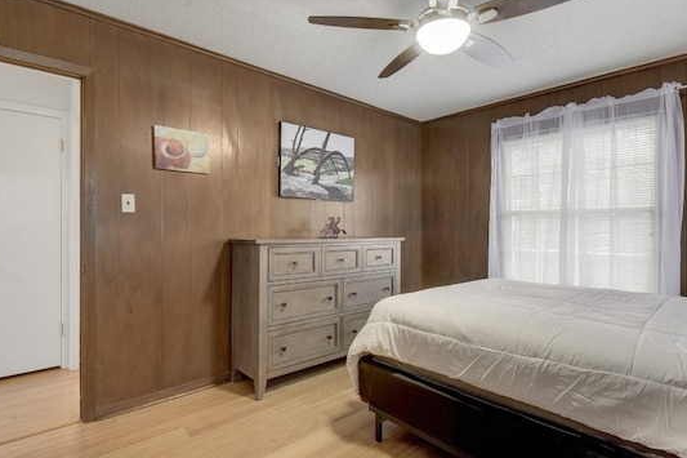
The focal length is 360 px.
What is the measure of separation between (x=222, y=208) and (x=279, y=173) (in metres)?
0.59

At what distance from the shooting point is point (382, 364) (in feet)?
6.35

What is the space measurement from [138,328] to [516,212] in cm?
337

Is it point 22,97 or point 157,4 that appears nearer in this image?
point 157,4

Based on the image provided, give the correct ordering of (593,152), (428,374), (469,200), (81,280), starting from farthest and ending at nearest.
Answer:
(469,200), (593,152), (81,280), (428,374)

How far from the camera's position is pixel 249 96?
284 centimetres

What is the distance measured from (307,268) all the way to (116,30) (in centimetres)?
198

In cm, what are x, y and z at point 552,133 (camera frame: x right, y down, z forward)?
(191, -88, 331)

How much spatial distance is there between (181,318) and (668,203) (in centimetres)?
363

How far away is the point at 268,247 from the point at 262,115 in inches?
46.6

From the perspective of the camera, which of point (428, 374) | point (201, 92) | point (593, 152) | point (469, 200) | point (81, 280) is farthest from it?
point (469, 200)

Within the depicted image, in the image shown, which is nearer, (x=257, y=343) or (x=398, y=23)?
(x=398, y=23)

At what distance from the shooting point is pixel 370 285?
121 inches

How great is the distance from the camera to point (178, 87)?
2.46 m

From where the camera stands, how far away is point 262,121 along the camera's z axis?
294cm

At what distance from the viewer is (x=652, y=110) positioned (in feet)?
9.20

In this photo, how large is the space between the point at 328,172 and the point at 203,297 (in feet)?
5.16

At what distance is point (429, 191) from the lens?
14.4ft

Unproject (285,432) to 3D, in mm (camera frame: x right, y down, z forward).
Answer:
(-327, 1139, 2056)

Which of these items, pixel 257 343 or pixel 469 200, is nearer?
pixel 257 343

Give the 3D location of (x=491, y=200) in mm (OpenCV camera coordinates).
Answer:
(1511, -295, 3711)

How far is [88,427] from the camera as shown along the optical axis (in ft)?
6.82

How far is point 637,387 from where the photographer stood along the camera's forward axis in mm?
1169
